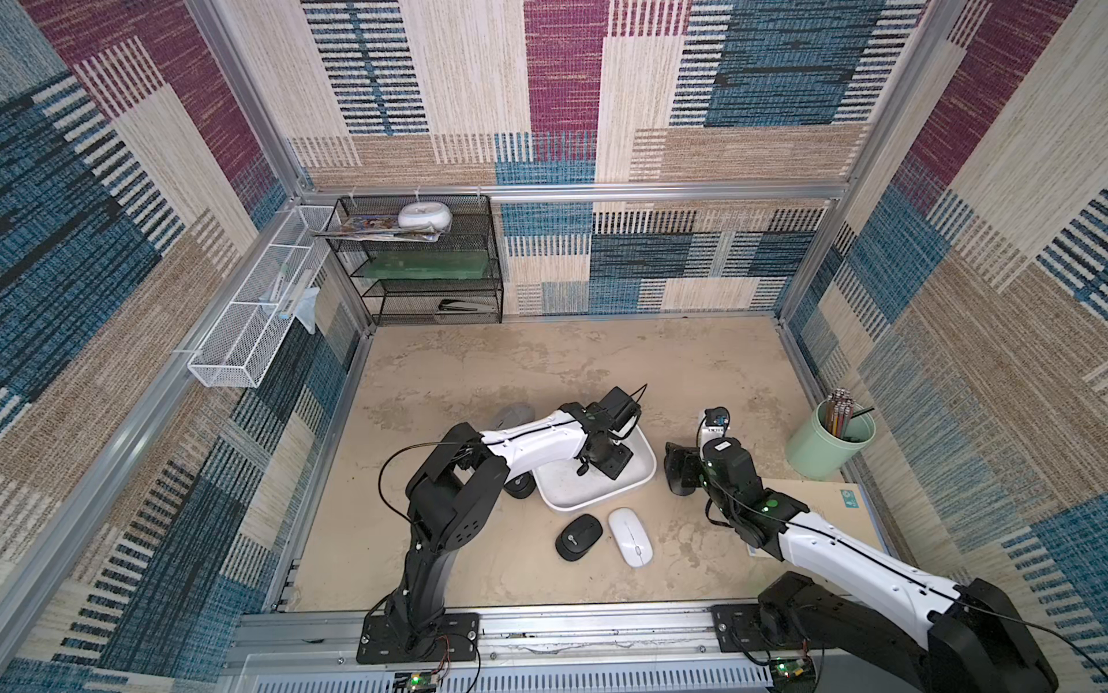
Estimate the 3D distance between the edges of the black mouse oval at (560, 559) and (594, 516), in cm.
10.3
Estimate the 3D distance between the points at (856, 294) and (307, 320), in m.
1.132
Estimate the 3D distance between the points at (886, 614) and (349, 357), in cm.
120.7
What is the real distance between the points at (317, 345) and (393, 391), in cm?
20.3
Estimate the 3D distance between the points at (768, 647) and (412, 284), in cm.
109.8
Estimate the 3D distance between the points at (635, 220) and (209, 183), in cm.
82.4
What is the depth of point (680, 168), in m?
0.946
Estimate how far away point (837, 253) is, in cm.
103.7
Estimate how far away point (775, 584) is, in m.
0.692
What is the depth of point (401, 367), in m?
1.136
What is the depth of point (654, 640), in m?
0.746
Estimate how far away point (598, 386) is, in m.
1.085
